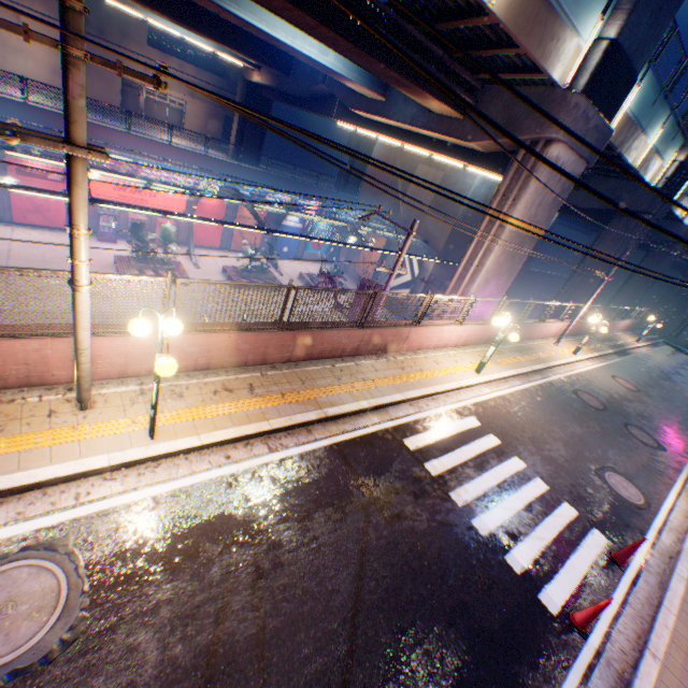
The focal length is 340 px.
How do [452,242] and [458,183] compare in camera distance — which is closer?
[458,183]

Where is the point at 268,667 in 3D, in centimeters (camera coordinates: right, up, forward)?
(-91, -387, 412)

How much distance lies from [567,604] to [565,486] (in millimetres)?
3561

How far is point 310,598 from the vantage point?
4.88 meters

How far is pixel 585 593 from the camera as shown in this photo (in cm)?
650

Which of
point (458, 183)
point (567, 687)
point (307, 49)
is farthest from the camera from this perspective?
point (458, 183)

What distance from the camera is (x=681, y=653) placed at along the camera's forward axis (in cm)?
591

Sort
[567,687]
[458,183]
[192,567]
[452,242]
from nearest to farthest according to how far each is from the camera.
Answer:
[192,567], [567,687], [458,183], [452,242]

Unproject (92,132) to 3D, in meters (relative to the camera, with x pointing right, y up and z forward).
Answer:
(-15.67, 13.18, 21.47)

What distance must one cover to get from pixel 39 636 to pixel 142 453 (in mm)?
2357

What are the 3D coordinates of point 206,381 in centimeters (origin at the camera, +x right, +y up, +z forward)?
(-299, -81, 751)

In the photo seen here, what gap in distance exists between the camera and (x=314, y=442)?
7375mm

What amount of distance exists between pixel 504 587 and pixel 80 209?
8.72 meters

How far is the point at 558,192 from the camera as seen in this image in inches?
567

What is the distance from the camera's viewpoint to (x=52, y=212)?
2248cm

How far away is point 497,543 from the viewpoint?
6785mm

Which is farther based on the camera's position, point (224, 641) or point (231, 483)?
point (231, 483)

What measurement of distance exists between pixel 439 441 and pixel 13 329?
8880 mm

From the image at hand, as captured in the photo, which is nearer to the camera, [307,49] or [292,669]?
[292,669]

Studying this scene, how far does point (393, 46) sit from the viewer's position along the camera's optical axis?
93.0 inches

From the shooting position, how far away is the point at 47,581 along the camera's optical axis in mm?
4102

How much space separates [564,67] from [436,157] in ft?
23.9

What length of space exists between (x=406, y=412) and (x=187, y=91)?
46.9 metres
